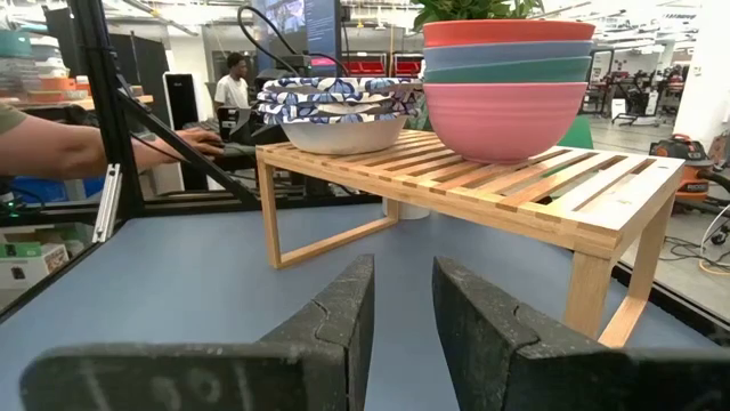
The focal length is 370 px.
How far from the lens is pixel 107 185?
2.386 ft

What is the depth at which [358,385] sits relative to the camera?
0.249 ft

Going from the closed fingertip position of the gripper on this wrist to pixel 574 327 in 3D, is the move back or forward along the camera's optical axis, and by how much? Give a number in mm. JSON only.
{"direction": "forward", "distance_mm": 118}

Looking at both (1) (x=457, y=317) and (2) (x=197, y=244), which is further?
(2) (x=197, y=244)

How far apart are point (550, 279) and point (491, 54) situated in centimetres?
33.1

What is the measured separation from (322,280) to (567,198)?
35.2 cm

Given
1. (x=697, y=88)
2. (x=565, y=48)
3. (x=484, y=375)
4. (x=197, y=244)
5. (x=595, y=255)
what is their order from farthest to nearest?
(x=697, y=88)
(x=197, y=244)
(x=565, y=48)
(x=595, y=255)
(x=484, y=375)

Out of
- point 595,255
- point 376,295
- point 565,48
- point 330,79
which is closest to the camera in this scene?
point 595,255

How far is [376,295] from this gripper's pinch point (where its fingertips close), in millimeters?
372

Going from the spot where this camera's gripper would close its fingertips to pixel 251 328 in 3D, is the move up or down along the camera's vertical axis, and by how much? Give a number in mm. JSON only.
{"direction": "down", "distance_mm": 122}

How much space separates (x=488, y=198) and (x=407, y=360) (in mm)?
189

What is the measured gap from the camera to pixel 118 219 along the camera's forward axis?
752mm

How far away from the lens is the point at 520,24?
0.278 m

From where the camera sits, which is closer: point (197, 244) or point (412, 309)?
point (412, 309)

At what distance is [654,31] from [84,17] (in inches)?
206.44

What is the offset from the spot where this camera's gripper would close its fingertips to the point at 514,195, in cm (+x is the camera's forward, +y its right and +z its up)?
(15.1, 9.1, 2.5)

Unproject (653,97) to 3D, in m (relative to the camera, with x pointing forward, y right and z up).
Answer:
(4.037, 3.123, 1.183)

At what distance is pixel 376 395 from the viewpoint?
1.040 ft

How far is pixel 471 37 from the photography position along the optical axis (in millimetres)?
296

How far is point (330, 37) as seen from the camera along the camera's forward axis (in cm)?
121.3

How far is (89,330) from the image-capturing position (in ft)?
1.377

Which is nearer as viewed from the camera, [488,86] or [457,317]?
[457,317]

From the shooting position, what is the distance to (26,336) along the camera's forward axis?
0.413m

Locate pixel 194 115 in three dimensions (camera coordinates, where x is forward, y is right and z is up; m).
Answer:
(2.267, -1.093, 0.548)

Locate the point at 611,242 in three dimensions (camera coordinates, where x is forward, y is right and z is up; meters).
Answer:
(0.202, 0.133, -0.021)

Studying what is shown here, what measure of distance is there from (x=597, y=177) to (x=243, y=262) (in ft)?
1.600
